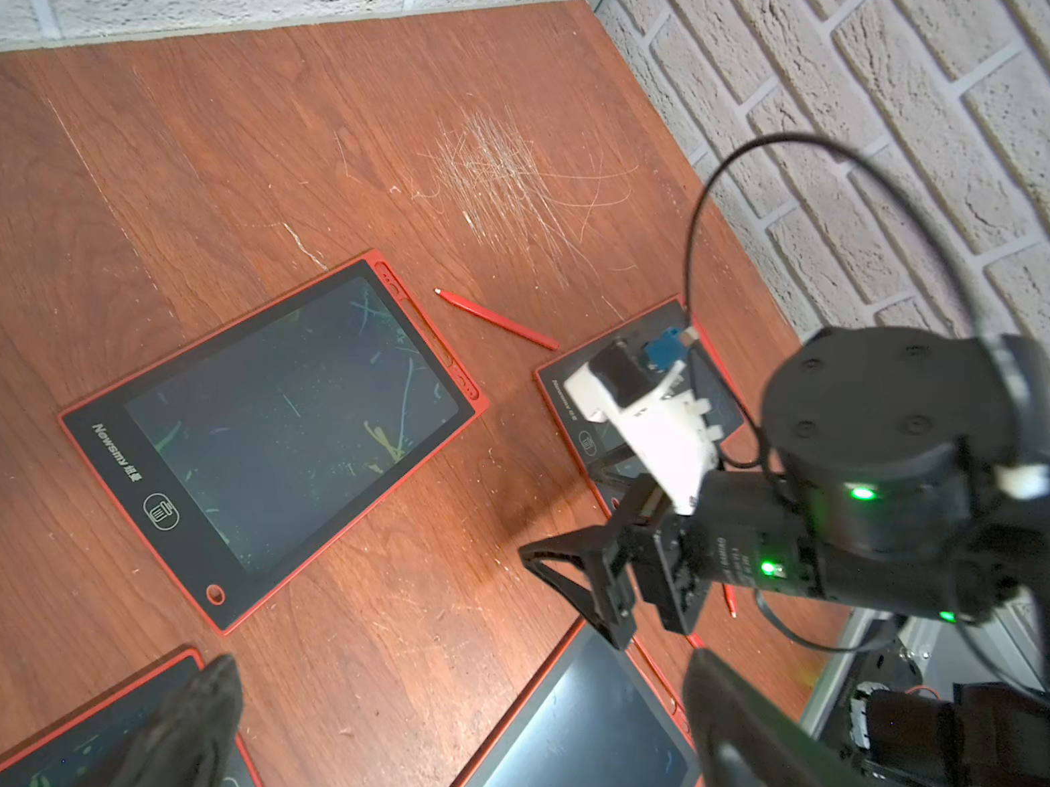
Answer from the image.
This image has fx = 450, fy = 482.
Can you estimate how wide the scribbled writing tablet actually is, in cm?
14.2 centimeters, roughly.
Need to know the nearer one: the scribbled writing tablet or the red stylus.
The scribbled writing tablet.
